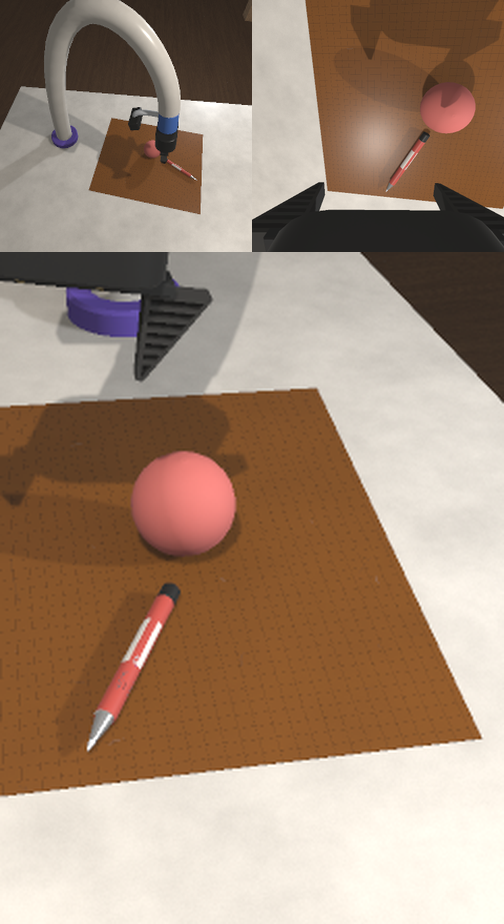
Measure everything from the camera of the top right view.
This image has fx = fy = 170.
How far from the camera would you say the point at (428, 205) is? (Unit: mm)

297 millimetres

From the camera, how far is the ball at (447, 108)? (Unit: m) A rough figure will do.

0.18 metres

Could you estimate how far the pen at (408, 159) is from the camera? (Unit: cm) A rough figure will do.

26 centimetres

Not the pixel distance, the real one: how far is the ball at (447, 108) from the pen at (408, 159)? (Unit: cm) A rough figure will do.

11 centimetres

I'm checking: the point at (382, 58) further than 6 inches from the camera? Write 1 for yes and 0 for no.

1

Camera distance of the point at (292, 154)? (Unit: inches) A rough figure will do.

11 inches

